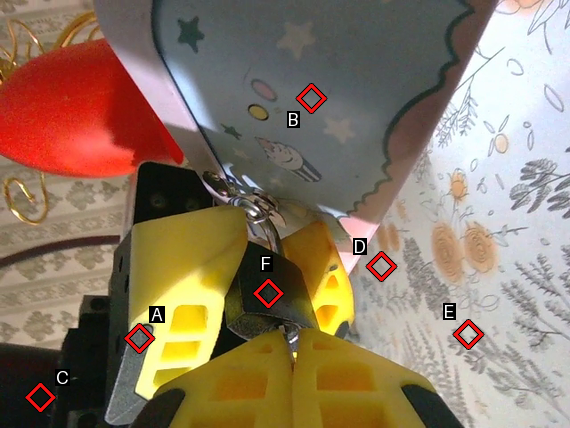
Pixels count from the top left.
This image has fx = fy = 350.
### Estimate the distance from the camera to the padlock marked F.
The padlock marked F sits about 9.5 centimetres away.

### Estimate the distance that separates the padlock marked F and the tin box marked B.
Just about 5.3 centimetres.

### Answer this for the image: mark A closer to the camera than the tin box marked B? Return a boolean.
false

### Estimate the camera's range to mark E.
Its depth is about 22.9 centimetres.

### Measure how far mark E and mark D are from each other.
Somewhere around 18.2 centimetres.

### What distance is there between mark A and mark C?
Looks like 12.5 centimetres.

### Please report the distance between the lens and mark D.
41.0 centimetres or so.

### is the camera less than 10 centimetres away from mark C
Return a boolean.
false

